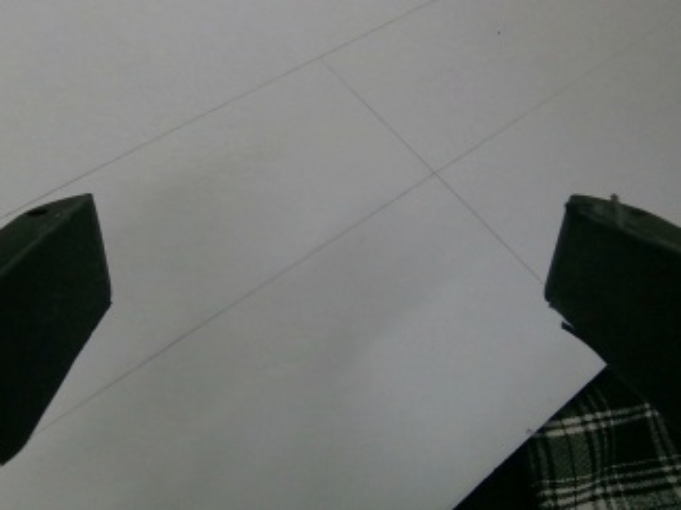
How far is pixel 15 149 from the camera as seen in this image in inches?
7.95

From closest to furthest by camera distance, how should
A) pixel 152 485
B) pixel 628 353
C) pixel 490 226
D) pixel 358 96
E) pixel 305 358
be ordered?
pixel 628 353, pixel 152 485, pixel 305 358, pixel 490 226, pixel 358 96

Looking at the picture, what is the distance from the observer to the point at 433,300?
196 millimetres

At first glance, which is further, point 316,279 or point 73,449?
point 316,279

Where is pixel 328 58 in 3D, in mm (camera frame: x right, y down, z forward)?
(-7, -107, 251)

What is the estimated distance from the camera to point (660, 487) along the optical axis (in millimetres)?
232

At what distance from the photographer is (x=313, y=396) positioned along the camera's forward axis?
0.172 meters

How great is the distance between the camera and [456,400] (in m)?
0.179

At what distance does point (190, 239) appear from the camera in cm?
19.4

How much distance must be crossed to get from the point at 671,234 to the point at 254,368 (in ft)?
0.457

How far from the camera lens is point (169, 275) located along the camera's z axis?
7.31 inches

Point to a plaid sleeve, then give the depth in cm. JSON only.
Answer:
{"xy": [611, 455], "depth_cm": 23.1}

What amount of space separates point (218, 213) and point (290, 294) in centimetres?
5.0

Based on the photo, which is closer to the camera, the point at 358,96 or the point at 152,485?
the point at 152,485

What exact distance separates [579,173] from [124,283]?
218 mm

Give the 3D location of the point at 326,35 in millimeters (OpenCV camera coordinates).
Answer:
(-8, -124, 259)

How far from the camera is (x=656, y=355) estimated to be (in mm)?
68

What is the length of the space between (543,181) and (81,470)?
0.755 feet
